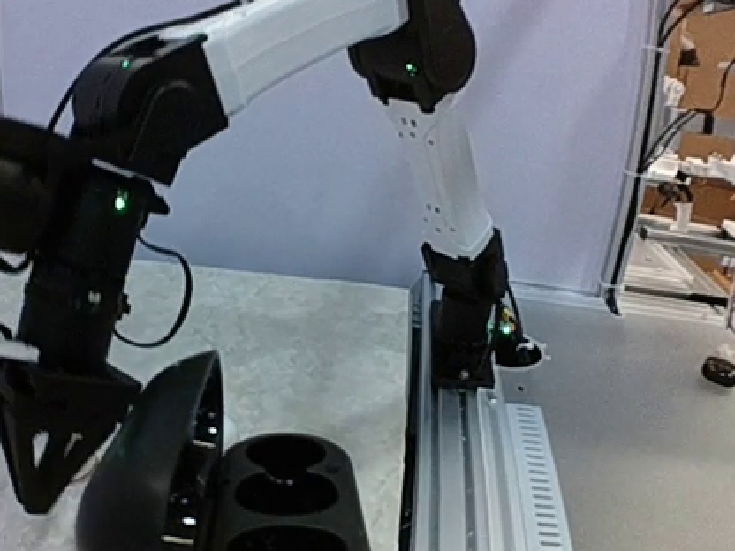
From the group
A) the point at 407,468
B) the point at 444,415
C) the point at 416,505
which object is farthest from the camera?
the point at 444,415

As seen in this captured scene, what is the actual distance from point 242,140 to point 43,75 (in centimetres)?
36.3

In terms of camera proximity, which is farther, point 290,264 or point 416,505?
point 290,264

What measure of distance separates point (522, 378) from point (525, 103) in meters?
0.386

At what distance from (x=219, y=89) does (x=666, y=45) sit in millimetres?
690

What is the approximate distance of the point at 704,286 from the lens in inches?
39.18

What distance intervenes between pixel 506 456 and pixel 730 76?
0.692 meters

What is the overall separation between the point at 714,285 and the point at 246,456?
1.124 m

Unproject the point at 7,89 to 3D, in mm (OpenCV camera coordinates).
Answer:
(-596, -323, 853)

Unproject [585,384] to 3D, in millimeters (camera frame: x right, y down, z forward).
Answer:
(256, 123, 664)

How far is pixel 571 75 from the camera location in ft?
2.573

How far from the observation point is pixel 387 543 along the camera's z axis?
424mm

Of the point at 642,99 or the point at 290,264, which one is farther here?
the point at 290,264

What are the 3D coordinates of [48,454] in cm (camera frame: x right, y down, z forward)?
(-18.5, 10.6, 30.6)

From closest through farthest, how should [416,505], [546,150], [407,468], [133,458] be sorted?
[133,458] → [416,505] → [407,468] → [546,150]

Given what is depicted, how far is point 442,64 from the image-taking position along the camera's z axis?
44.7 centimetres

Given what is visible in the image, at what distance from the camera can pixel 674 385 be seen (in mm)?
671

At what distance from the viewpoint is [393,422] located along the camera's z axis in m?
0.569

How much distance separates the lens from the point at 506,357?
0.701 meters

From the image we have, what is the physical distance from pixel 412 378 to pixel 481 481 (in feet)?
0.583

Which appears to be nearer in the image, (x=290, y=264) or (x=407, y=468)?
(x=407, y=468)

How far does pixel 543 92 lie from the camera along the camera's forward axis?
0.798 meters

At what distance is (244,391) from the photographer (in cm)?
59.0
